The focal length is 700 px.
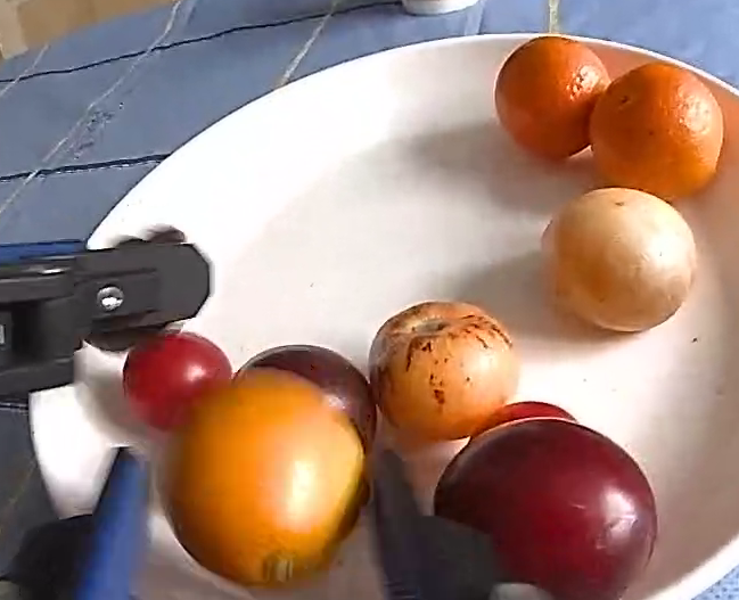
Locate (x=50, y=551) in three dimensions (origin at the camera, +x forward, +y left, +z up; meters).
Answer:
(0.089, 0.045, -0.037)

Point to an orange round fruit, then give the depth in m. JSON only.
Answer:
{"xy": [265, 471], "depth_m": 0.116}

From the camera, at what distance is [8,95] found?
0.54m

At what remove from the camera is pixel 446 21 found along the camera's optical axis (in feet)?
1.31

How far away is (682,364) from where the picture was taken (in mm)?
184

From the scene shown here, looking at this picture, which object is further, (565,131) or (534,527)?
(565,131)

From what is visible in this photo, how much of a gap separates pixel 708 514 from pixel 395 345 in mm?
86

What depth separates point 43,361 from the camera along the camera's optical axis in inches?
4.13

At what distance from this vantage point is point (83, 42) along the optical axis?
0.58 meters

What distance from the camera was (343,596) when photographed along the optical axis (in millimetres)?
154

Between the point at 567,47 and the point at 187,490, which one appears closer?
the point at 187,490

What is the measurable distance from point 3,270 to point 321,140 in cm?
20.9

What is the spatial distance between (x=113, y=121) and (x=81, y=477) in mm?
316

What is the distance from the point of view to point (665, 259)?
0.18 m

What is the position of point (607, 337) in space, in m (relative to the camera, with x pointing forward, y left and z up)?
(0.199, -0.071, -0.011)

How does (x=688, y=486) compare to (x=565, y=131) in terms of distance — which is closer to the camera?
(x=688, y=486)

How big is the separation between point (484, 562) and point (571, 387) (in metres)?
0.11

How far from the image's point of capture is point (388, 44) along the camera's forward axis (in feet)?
1.30
